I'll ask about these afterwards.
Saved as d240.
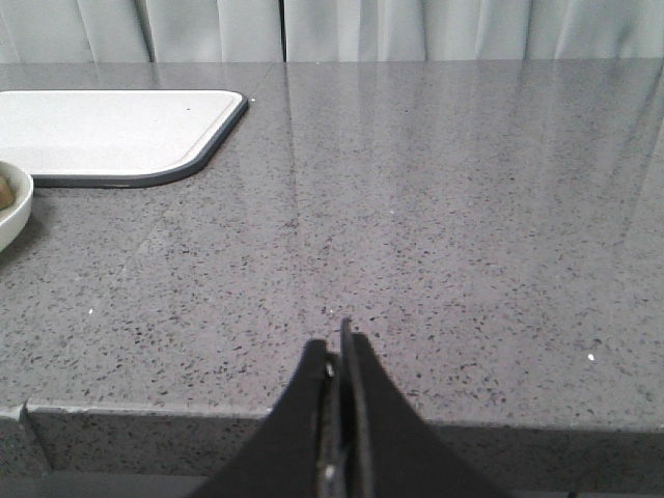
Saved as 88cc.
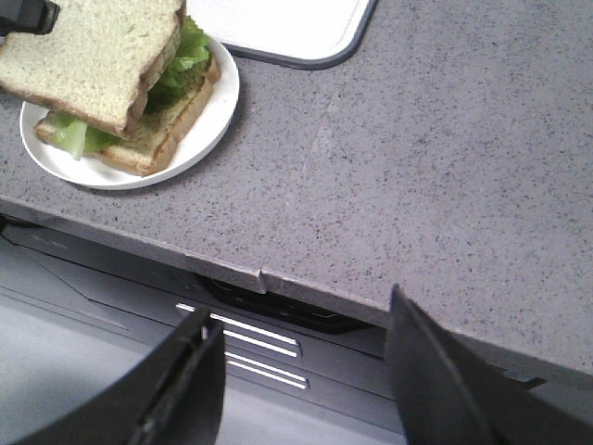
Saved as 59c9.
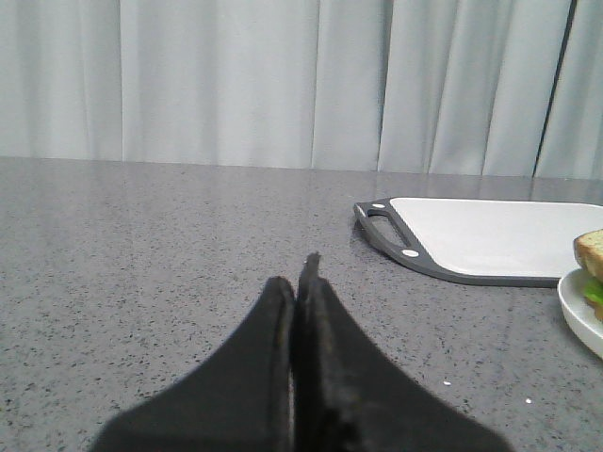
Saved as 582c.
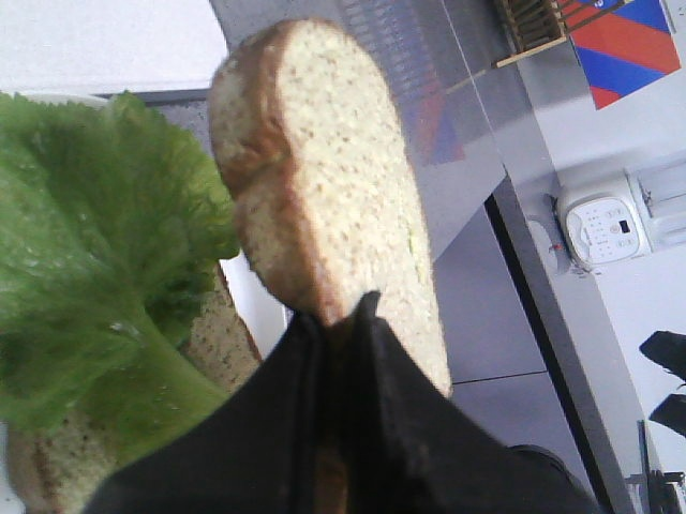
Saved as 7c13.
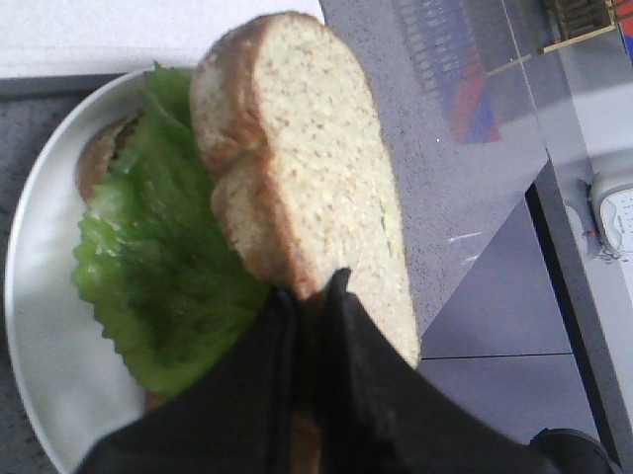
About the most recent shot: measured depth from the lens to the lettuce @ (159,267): 15 cm
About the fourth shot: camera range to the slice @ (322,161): 12 cm
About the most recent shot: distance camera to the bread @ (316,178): 12 cm
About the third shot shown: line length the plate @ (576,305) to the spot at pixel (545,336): 4 cm
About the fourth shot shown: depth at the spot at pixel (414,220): 16 cm
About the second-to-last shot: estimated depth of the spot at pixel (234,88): 11 cm
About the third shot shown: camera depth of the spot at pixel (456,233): 50 cm
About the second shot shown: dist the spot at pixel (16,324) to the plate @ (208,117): 112 cm
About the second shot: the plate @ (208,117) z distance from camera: 39 cm
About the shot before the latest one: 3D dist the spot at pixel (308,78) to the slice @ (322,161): 2 cm
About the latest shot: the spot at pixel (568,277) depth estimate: 106 cm
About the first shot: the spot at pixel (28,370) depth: 21 cm
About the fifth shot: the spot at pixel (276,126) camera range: 11 cm
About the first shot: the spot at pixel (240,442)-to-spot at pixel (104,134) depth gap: 25 cm
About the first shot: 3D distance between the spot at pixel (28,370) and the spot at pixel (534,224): 27 cm
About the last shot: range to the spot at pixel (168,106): 17 cm
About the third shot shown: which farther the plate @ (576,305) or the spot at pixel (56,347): The plate @ (576,305)
